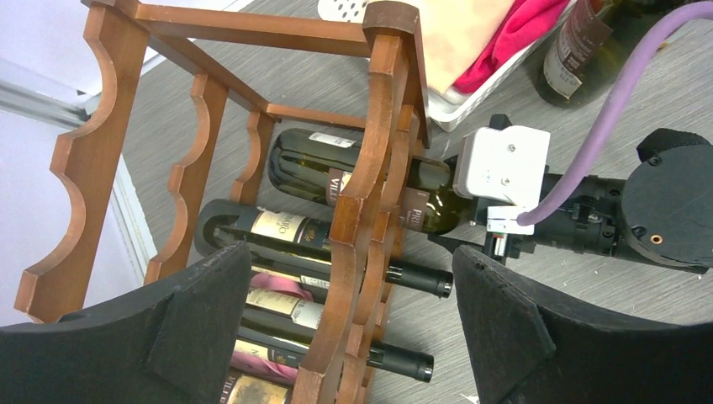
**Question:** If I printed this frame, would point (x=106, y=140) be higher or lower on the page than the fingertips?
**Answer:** Higher

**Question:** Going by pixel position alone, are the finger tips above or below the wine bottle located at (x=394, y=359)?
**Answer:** Above

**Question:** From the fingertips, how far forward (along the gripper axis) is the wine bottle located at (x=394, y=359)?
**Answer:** About 4.1 centimeters

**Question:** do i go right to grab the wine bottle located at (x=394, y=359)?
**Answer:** Yes

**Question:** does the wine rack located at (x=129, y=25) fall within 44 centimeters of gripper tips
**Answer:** Yes

